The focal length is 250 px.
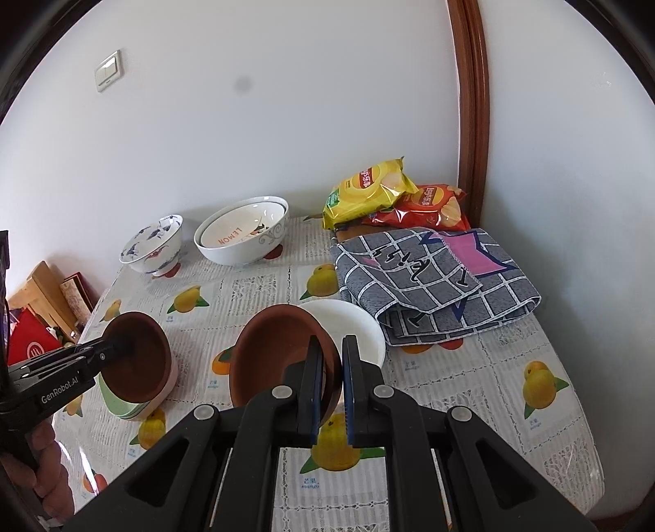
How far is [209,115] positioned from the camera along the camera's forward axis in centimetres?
41.0

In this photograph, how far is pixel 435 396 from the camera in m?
0.236

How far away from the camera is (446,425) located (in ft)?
0.198

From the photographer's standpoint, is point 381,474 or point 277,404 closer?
point 277,404

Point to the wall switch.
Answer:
(108, 76)

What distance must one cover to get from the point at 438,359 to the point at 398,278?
0.392 feet

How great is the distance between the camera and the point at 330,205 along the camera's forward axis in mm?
454

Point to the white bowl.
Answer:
[356, 327]

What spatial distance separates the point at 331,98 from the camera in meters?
0.425

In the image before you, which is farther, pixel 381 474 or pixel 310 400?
pixel 381 474

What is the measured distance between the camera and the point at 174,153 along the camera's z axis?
1.461 feet

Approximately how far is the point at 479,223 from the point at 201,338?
2.199 feet

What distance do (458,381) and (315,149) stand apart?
1.651 feet

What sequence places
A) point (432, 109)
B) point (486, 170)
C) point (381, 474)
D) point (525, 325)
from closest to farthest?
point (381, 474), point (525, 325), point (432, 109), point (486, 170)

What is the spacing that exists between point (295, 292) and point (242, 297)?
0.088 meters

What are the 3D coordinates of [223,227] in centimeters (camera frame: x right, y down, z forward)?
(-23.8, -11.4, 50.6)

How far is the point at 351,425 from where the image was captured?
0.219 feet

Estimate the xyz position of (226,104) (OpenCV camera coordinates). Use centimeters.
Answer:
(-22.4, -37.0, 40.3)

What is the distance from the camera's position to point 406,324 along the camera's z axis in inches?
11.23
